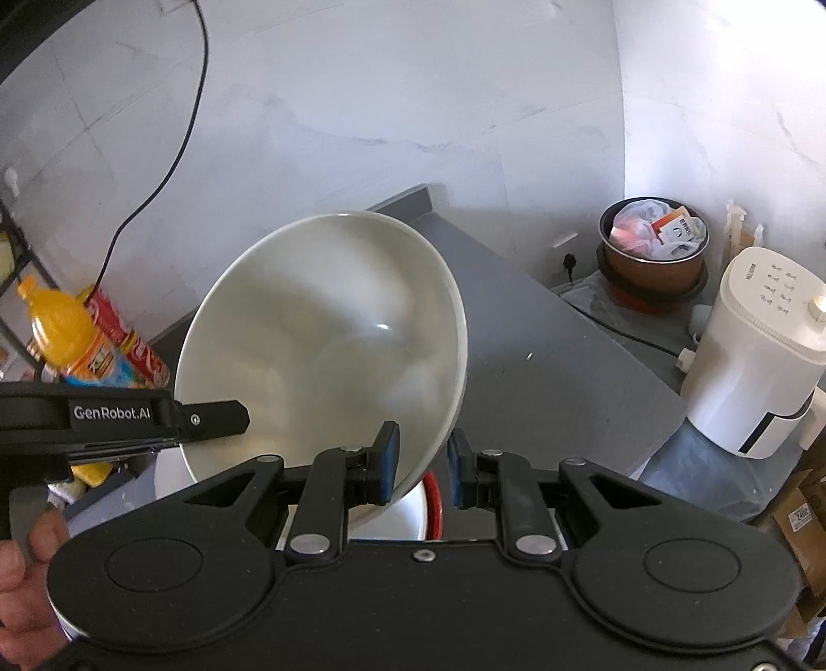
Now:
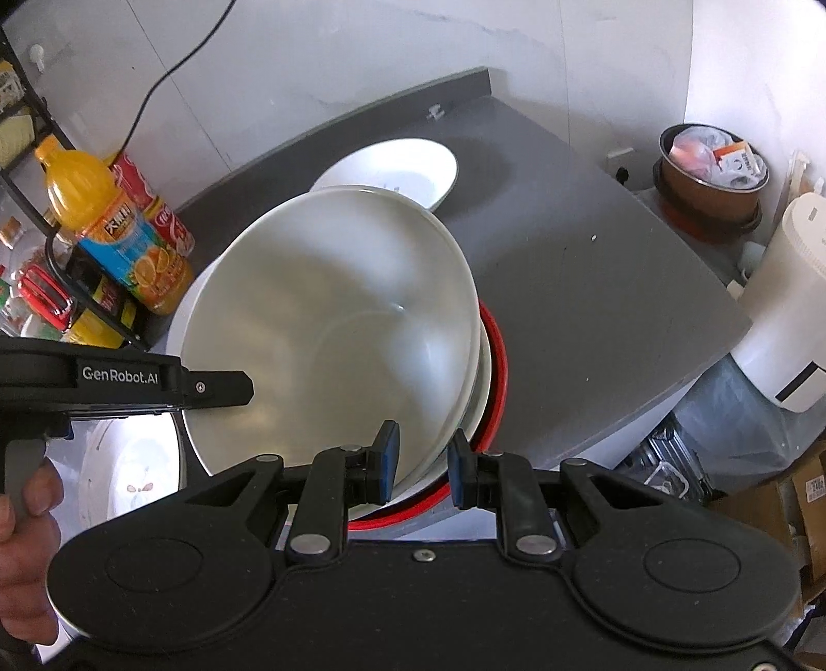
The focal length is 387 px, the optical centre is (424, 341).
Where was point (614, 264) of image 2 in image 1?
[549, 378]
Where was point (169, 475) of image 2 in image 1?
hidden
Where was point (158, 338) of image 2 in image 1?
[146, 464]
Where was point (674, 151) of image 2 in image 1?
[614, 232]
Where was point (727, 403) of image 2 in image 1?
[692, 467]
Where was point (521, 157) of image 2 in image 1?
[461, 279]
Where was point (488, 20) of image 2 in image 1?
[423, 137]
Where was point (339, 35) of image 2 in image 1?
[286, 169]
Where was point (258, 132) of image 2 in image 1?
[220, 268]
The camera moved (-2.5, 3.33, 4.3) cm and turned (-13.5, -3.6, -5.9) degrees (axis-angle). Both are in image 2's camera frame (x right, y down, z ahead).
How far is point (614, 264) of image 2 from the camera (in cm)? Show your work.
In image 1: (549, 378)
Lens distortion: too large to triangulate
Depth ≈ 30.6 cm
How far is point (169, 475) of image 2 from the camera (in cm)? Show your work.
In image 1: hidden, so can't triangulate
Depth ≈ 29.1 cm
